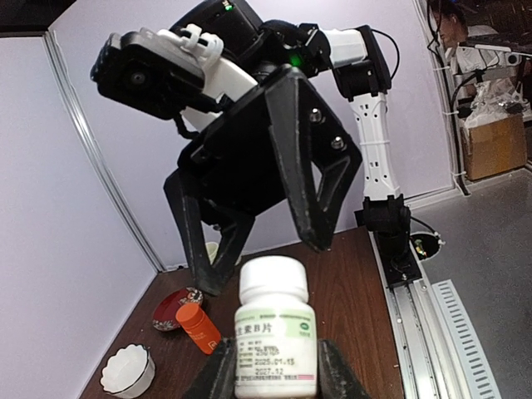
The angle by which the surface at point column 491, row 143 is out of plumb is 1 degree.
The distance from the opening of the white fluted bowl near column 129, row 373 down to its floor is 3.1 cm.
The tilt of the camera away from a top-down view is 70 degrees.
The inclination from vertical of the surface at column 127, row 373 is 79 degrees.
